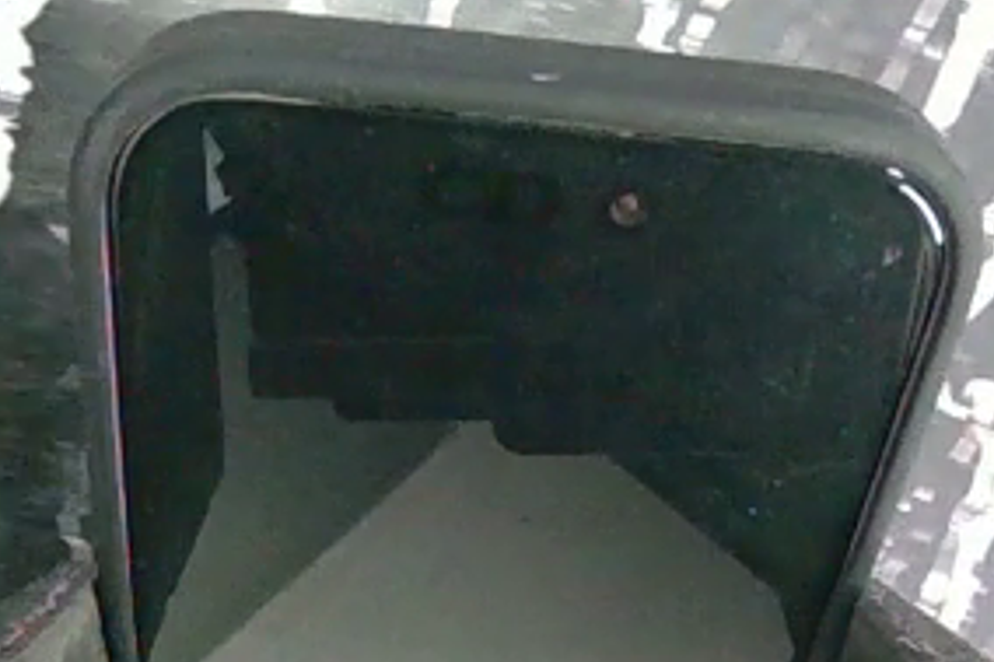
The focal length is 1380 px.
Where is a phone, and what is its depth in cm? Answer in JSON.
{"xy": [512, 373], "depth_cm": 12.1}
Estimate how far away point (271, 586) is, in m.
0.135
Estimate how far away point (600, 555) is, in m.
0.134
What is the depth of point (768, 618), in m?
0.139
